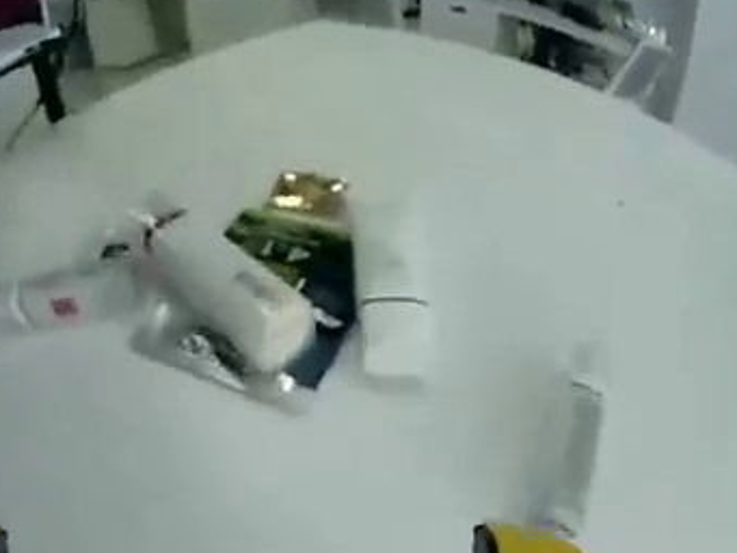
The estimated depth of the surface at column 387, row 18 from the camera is 173.9 centimetres.
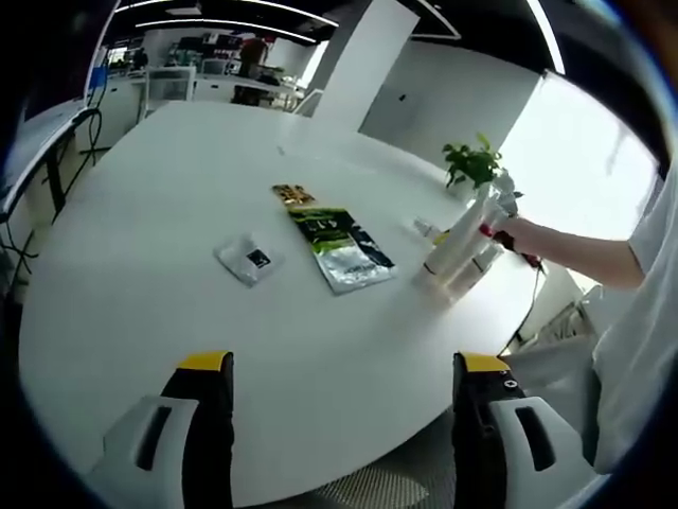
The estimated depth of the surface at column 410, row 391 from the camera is 19.6 centimetres.
